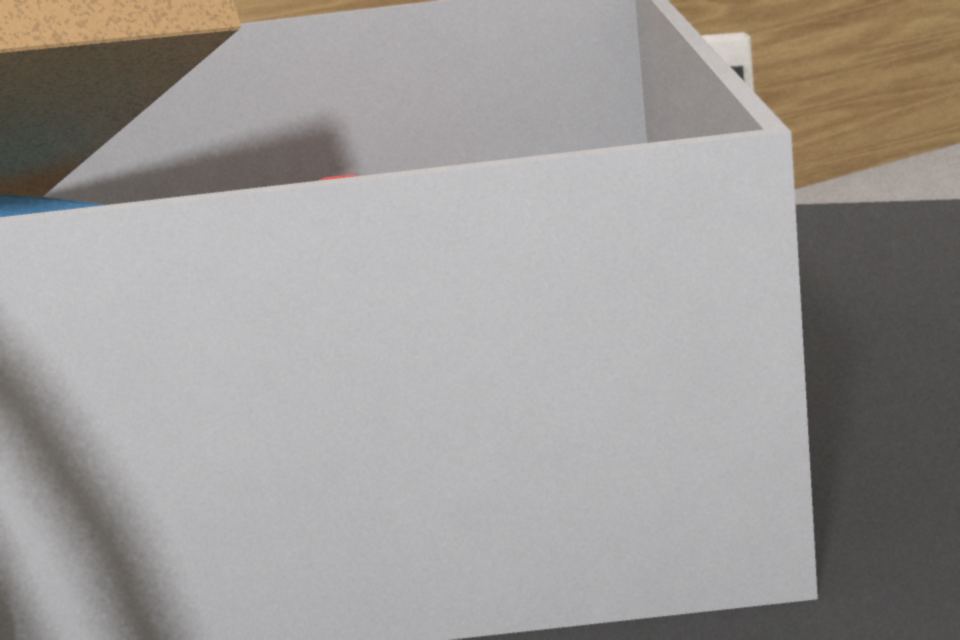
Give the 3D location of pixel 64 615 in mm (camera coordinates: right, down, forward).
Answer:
(-104, 74, 424)

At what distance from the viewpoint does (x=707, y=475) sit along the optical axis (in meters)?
0.416

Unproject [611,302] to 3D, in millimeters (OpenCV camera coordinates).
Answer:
(31, -4, 401)

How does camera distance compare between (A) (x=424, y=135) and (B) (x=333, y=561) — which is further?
(A) (x=424, y=135)

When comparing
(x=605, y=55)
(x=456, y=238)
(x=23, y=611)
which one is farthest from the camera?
(x=605, y=55)

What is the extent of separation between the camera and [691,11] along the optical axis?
4.096 metres

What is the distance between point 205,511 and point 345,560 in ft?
0.120

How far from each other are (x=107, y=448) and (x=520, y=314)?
105 millimetres

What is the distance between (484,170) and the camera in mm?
391

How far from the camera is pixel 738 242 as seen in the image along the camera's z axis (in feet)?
1.304

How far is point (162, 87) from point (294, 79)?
138mm

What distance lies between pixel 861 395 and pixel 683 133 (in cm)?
10.3

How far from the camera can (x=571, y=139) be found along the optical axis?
2.261 ft

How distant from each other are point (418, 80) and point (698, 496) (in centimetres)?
30.8

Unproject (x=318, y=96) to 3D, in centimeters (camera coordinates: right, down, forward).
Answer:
(-6.5, -9.0, 68.2)

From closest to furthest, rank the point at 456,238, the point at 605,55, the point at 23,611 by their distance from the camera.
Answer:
the point at 456,238 → the point at 23,611 → the point at 605,55

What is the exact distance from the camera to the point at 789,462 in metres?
0.415

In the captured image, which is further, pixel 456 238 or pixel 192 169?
pixel 192 169

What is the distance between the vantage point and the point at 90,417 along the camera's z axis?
40.8cm

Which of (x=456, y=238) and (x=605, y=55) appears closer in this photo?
(x=456, y=238)

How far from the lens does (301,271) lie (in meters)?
0.398

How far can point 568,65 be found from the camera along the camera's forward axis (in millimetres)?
680

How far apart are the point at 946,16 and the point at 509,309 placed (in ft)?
14.367
